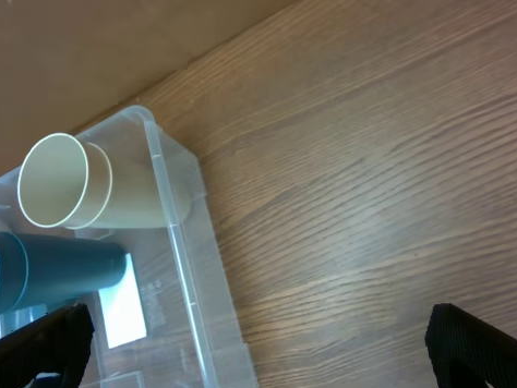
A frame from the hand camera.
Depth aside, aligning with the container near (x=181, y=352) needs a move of 10 centimetres to the left and 32 centimetres down.
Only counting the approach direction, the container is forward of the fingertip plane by 27 centimetres.
